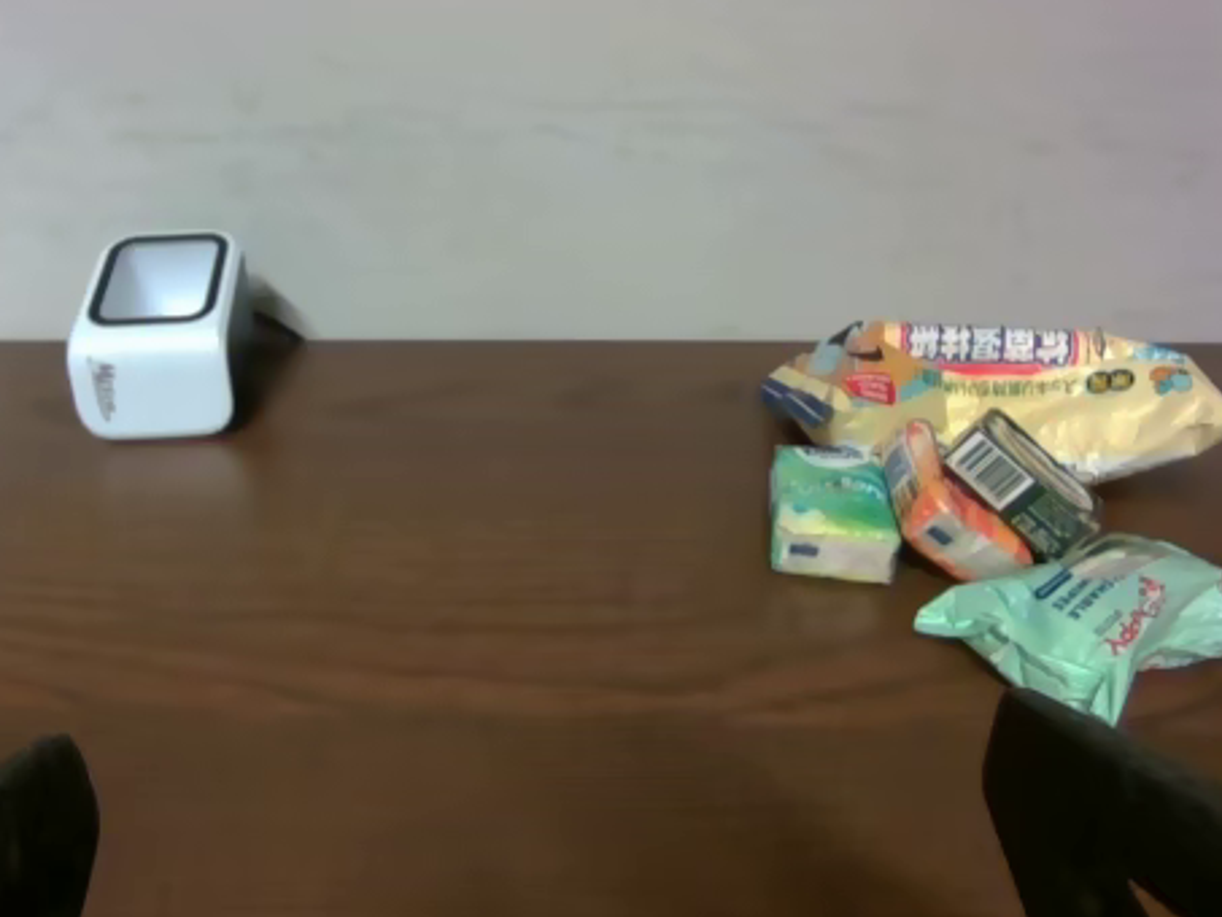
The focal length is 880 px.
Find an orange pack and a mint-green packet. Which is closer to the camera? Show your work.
Orange pack: at (958, 532), depth ≈ 36.6 cm
Mint-green packet: at (1120, 610), depth ≈ 31.4 cm
Comparison: 31.4 < 36.6
Closer: mint-green packet
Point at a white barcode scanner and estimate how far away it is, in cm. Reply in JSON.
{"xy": [165, 316], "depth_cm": 49.1}
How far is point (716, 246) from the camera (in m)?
0.568
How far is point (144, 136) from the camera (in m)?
0.555
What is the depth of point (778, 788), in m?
0.294
